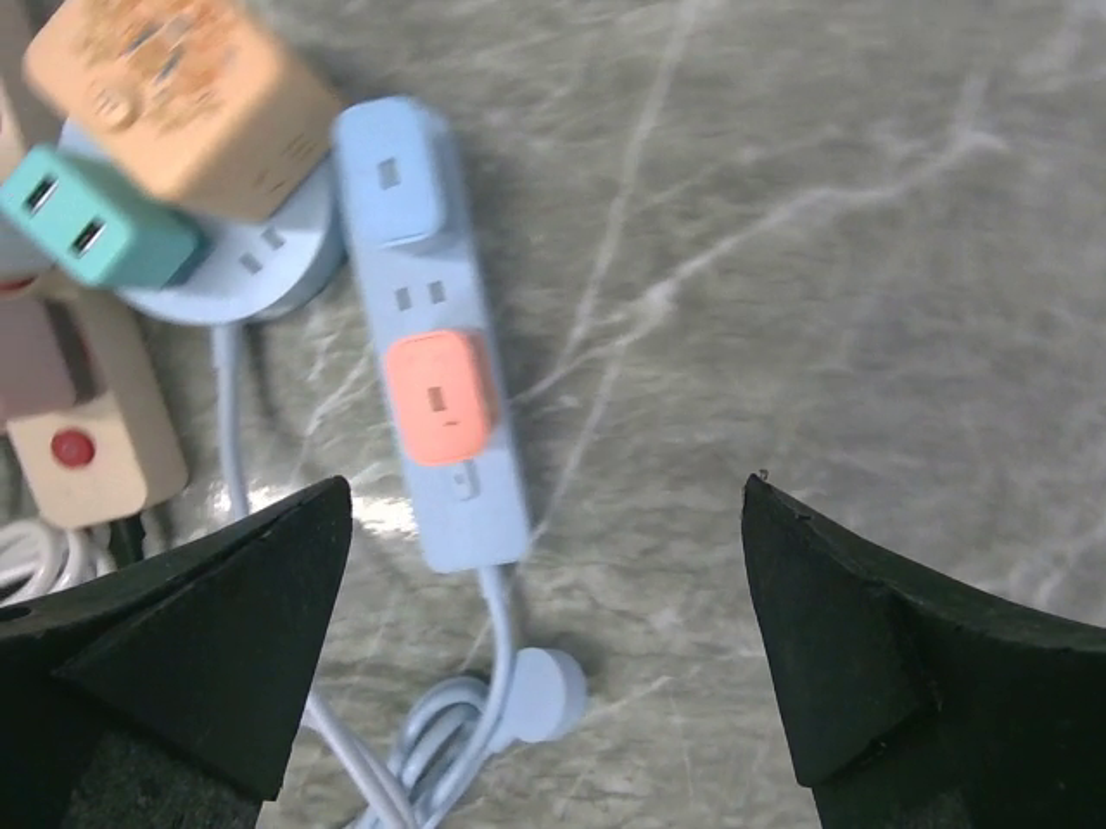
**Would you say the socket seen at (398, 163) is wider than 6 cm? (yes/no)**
no

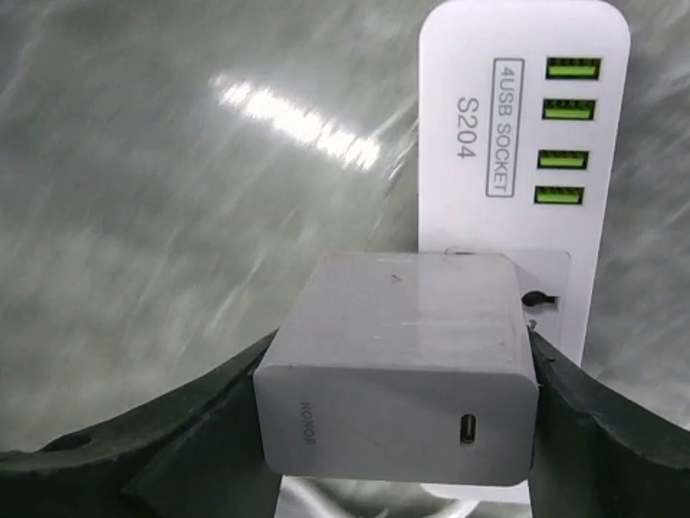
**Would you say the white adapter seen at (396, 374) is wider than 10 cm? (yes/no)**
no

